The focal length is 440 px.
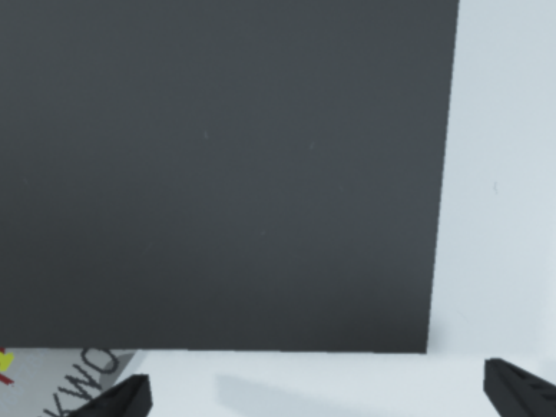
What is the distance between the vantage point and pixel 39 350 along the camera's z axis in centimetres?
12.9

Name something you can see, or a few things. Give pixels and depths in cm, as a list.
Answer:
- box [149,111]: 9.3 cm

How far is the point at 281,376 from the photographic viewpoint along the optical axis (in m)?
0.129

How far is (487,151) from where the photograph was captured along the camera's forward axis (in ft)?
0.373

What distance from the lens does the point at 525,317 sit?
12.2 cm

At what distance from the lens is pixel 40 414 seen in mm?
133

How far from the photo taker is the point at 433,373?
12.6cm
